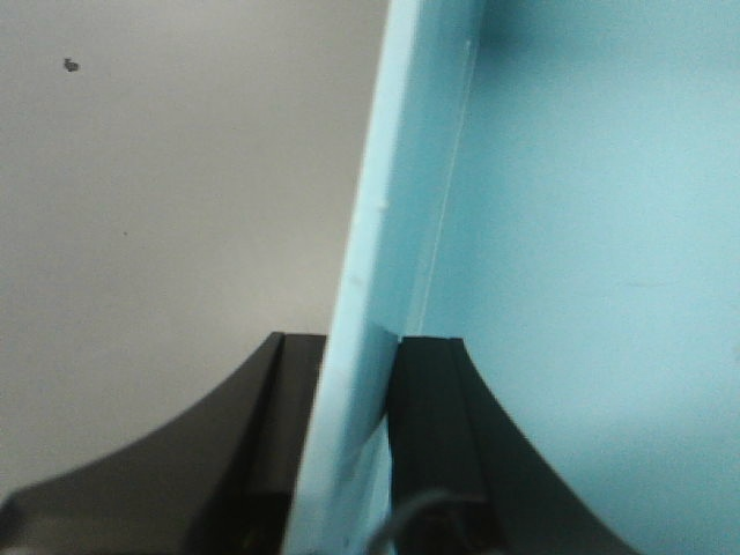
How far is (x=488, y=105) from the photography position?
7.95 inches

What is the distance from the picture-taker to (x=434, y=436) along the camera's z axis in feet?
0.271

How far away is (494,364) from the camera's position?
195 millimetres

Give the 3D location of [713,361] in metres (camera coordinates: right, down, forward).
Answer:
(0.109, 0.033, 0.175)

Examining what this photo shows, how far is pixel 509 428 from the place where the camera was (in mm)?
86

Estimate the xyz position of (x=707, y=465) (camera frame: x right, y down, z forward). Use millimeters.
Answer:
(109, 67, 179)

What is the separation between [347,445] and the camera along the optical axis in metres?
0.086

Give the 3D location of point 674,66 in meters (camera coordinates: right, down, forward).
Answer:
(0.102, -0.060, 0.185)

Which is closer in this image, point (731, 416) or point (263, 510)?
point (263, 510)

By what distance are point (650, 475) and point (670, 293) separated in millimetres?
59

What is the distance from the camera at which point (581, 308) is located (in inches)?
6.83

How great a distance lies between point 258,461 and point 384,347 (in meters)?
0.031

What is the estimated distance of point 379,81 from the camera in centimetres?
10.1

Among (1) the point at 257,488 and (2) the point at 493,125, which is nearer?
(1) the point at 257,488

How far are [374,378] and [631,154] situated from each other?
0.129 m

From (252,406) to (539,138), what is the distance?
139mm

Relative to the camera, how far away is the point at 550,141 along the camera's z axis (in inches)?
7.25

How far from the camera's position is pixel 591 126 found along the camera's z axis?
0.183m

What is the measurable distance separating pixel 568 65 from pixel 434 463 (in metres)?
0.158

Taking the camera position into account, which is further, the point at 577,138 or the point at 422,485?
the point at 577,138

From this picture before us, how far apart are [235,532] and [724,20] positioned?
0.214 m
